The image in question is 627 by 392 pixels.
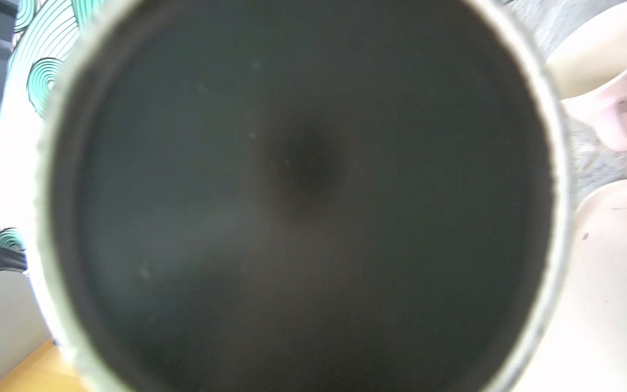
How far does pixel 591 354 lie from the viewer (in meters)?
0.211

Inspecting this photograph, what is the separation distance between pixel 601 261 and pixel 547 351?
0.096 metres

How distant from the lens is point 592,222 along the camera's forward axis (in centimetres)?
24.6

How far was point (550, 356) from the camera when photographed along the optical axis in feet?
0.774

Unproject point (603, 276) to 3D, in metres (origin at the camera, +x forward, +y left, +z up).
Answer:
(0.222, -0.265, -0.069)

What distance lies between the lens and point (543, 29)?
406mm

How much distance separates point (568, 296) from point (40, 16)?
1.008 metres

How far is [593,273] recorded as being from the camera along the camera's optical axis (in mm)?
230

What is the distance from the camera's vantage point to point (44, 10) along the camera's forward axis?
0.536 meters

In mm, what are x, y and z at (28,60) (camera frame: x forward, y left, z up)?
(554, 644, 286)

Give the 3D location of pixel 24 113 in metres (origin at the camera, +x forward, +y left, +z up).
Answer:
(0.578, 0.680, 0.181)

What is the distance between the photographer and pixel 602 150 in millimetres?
264

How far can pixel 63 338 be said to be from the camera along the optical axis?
2.62 inches

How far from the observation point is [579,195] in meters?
0.267
